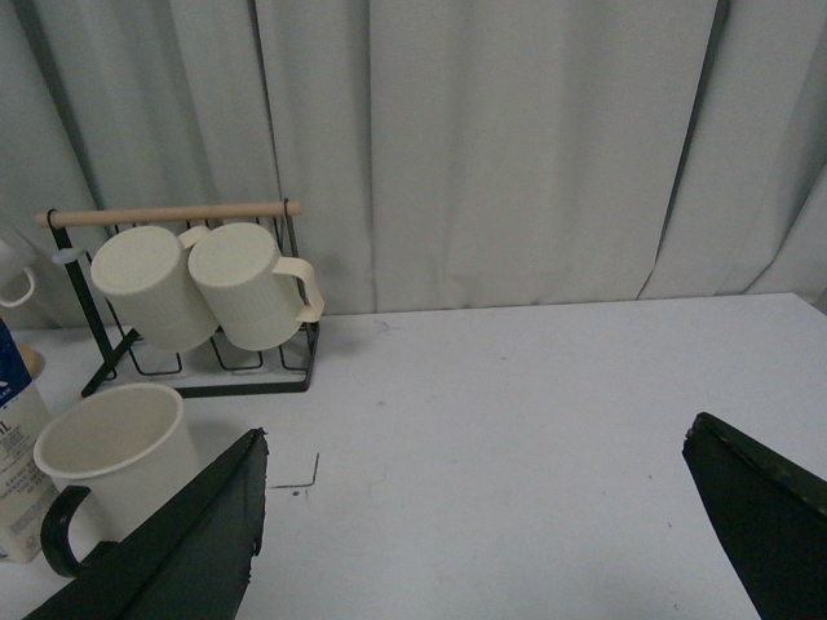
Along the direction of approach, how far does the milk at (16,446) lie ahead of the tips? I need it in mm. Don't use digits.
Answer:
one hundred seventy-three millimetres
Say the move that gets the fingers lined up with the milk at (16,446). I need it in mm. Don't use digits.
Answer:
left: two hundred seventy-three millimetres, then down: one hundred seventy-five millimetres
